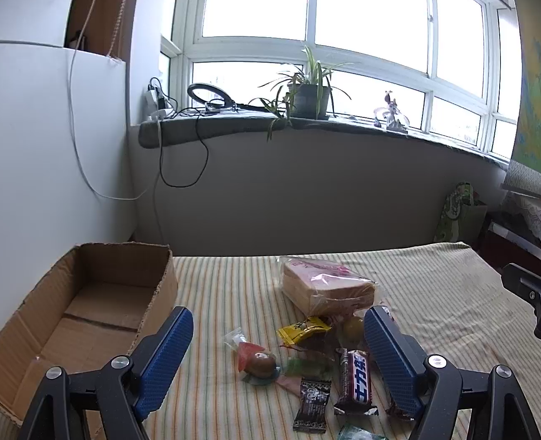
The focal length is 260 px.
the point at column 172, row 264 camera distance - 282 mm
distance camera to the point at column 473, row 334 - 240 mm
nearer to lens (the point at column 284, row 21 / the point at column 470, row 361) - The point at column 470, row 361
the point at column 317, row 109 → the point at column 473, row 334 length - 675 mm
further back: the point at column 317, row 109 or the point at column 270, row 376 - The point at column 317, row 109
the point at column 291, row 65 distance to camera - 1286 mm
